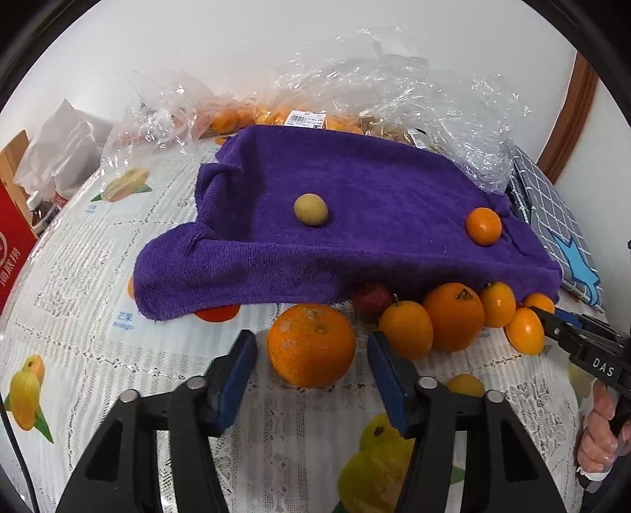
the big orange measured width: 4.1 cm.
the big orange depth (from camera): 9.9 cm.
